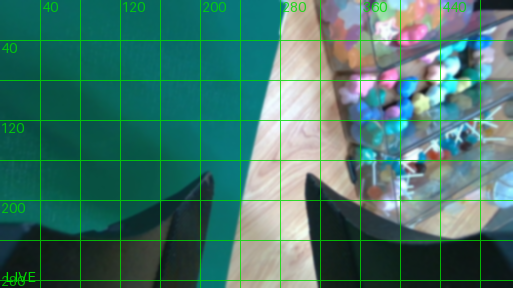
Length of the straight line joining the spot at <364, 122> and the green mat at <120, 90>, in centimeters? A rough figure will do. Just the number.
21
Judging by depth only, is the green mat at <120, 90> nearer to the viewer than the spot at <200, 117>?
yes
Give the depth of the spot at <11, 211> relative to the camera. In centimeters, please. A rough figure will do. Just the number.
17
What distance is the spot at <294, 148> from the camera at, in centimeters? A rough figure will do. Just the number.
27
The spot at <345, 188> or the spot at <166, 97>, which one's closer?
spot at <166, 97>
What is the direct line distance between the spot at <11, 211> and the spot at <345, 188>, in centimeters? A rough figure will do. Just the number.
29
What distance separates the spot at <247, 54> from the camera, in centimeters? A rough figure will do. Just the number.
22
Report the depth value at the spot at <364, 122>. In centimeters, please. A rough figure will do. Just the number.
25
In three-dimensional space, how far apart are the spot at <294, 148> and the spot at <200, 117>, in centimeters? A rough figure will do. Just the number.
10
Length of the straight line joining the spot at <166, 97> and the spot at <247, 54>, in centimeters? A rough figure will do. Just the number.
8
